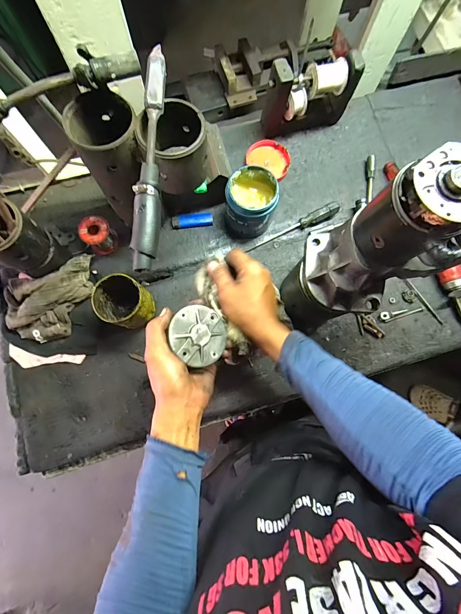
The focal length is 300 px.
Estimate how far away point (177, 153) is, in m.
0.360
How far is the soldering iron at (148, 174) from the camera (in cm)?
34.8
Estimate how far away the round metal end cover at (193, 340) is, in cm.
37.3
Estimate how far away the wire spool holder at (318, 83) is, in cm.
56.4
